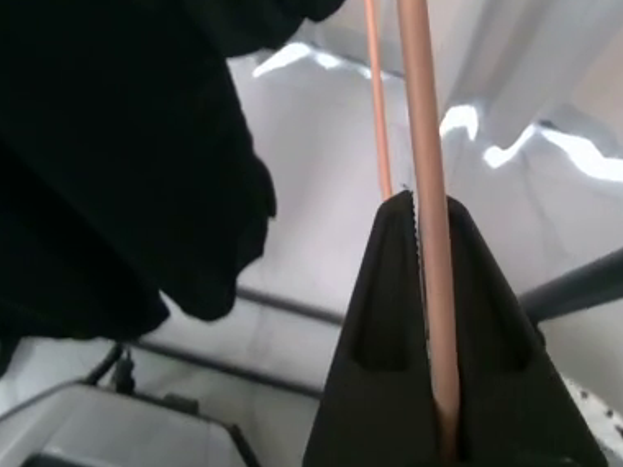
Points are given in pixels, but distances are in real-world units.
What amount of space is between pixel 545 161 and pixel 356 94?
1.537 feet

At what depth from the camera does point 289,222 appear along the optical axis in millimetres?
1135

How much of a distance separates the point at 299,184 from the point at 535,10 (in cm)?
57.4

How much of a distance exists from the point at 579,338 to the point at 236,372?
71.4 centimetres

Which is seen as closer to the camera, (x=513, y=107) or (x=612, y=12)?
(x=612, y=12)

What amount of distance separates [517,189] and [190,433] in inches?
33.36

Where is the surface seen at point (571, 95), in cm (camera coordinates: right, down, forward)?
(55.0, -29.3, 105.8)

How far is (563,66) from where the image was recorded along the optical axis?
0.96 metres

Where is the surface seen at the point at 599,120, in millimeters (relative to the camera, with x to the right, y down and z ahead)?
(627, -247, 1082)

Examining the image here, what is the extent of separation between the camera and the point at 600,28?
0.85 meters

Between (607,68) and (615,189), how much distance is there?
34.6 cm

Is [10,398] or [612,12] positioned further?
[10,398]

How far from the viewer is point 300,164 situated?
3.828 ft

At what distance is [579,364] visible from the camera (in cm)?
106.1

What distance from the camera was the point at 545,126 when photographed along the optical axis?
3.900 ft

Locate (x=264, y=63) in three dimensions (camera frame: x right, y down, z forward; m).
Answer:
(-0.103, -0.389, 1.216)

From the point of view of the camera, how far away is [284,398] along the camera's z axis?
1039 mm

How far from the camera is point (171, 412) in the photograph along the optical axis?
2.641 feet

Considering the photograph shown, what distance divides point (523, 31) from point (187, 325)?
0.84 meters

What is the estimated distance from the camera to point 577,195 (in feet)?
3.83
